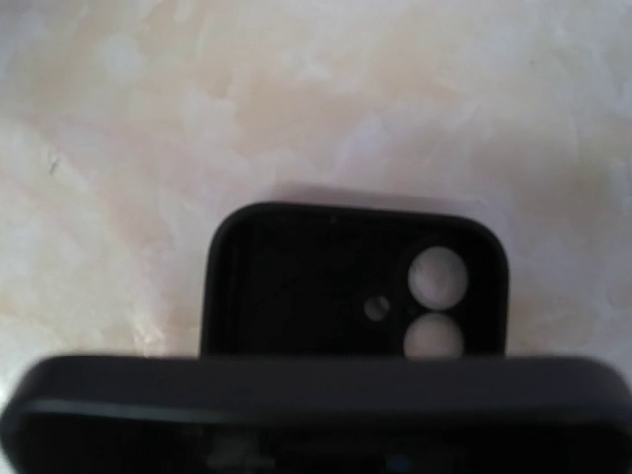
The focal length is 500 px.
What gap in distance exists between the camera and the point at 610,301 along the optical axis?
5.13 inches

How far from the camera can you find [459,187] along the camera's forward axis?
13.4 cm

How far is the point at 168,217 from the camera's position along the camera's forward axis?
13.7 centimetres

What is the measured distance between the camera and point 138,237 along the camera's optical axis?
13.7 centimetres

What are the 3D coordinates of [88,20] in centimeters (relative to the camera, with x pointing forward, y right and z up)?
(14.2, -6.9, 6.8)

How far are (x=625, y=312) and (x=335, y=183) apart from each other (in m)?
0.09

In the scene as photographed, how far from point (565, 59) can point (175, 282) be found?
0.13 m

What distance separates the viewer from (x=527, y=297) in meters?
0.13

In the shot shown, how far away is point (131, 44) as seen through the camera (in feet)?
0.46

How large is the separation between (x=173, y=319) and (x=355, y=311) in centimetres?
5.0

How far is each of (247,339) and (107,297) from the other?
0.138ft

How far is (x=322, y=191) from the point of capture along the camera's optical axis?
0.445ft

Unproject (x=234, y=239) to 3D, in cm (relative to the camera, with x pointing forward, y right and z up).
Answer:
(13.4, -2.1, -0.1)

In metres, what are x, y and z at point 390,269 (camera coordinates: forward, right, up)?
(0.133, 0.021, -0.008)

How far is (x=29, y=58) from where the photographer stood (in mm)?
142

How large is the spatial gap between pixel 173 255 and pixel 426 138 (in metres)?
0.08

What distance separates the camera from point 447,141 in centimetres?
13.5

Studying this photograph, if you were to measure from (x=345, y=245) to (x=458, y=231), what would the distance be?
31mm
